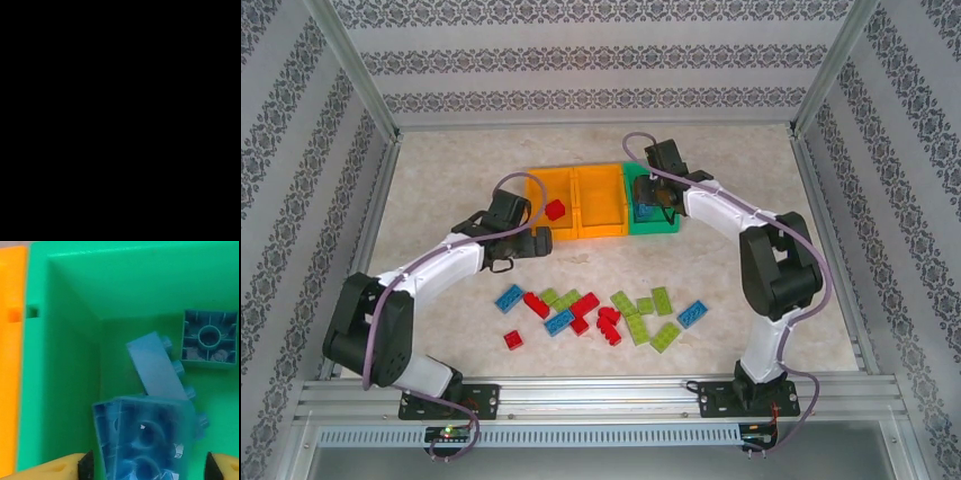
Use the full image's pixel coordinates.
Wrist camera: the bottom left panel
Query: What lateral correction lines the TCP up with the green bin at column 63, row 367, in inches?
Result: 1.6 in left to line up with the green bin at column 63, row 367.
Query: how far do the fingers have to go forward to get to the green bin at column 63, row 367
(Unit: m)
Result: I'd say 0.049 m.
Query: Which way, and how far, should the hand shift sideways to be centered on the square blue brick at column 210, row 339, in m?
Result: 0.038 m right.
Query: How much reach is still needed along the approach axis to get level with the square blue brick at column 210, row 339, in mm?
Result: Around 88 mm forward.
